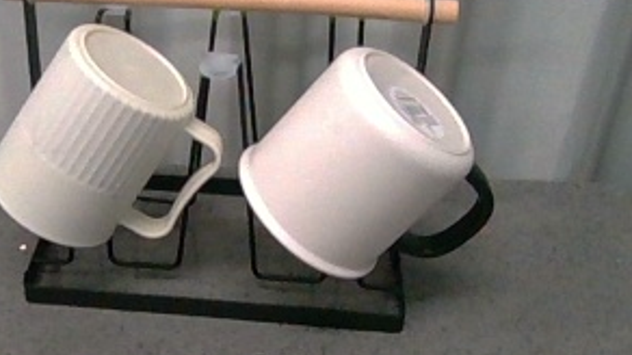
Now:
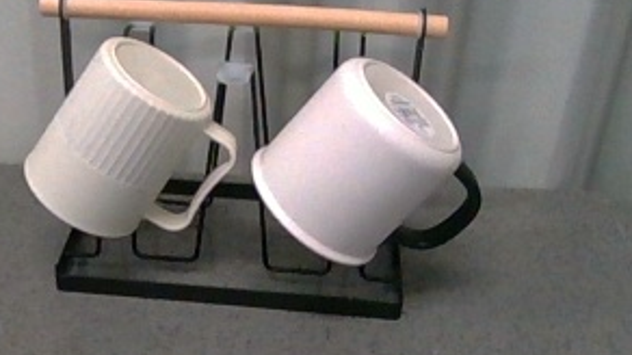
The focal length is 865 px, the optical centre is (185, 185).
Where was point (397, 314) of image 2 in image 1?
[399, 327]
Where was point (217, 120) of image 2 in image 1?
[200, 116]
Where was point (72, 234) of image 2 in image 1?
[41, 242]
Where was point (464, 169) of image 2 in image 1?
[476, 173]
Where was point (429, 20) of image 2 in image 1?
[437, 5]
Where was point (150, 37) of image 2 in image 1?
[125, 22]
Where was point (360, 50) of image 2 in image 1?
[358, 34]
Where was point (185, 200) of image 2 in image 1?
[166, 199]
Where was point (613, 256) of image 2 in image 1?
[629, 257]
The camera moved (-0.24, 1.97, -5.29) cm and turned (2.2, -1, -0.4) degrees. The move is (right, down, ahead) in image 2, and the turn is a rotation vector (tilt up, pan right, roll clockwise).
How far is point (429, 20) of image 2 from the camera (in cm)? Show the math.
Match in image 1: (437, 5)
Lens distortion: small
With the camera's turn undone = (437, 5) rotated by (-2.2, 1, 0.4) degrees = (453, 40)
Parallax in x = 453 − 429 = 24 px
Pixels from centre = 453 − 185 = 268 px
Depth = (focal length × move right − pixels from centre × move ahead) / parallax = (865 × (-0.24) − 268 × (-5.29)) / 24 = (-207.6 − (-1417.72)) / 24 = 1210.12 / 24 = 50.4 cm
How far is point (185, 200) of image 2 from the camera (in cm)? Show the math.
Match in image 1: (166, 199)
Lens distortion: small
With the camera's turn undone = (166, 199) rotated by (-2.2, 1, 0.4) degrees = (181, 232)
Parallax in y = 232 − 200 = 32 px
Pixels from centre = 232 − 185 = 47 px
Depth = (focal length × move down − pixels from centre × move ahead) / parallax = (865 × 1.97 − 47 × (-5.29)) / 32 = (1704.05 − (-248.63)) / 32 = 1952.68 / 32 = 61.0 cm
